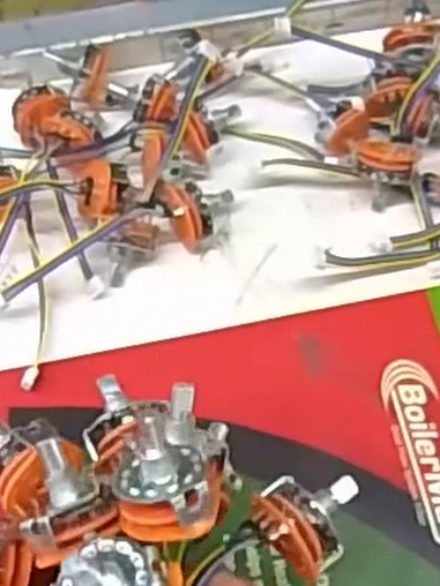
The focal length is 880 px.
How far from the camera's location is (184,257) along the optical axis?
15.39 inches

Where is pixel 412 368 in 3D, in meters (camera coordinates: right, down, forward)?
(0.079, 0.031, 0.356)

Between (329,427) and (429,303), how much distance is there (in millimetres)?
71

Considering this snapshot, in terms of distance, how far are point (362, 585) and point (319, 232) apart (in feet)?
0.51

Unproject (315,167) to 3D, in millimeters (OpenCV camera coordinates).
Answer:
(43, -56, 399)

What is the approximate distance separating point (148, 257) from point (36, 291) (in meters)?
0.05

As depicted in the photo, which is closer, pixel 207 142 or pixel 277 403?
pixel 277 403

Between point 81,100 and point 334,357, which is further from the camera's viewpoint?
point 81,100

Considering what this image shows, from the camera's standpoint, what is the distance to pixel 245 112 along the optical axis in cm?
41.9

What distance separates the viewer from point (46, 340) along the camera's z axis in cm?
37.1

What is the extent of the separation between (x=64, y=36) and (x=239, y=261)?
0.14 m

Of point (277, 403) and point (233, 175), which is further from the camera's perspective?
point (233, 175)

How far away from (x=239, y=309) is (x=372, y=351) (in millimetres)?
59

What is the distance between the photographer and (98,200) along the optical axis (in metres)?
0.38

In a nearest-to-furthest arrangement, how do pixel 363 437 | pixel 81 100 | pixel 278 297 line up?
pixel 363 437
pixel 278 297
pixel 81 100

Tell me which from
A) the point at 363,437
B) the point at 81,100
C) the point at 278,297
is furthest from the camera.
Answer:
the point at 81,100

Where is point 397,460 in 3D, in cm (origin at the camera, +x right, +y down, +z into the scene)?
(6.9, 6.5, 33.7)

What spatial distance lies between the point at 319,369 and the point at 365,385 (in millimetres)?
20

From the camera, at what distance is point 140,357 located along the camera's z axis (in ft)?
1.20

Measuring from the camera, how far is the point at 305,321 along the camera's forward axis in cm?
37.1

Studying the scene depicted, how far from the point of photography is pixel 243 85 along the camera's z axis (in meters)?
0.42

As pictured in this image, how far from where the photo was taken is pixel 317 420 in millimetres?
349

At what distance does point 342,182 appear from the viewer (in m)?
0.40
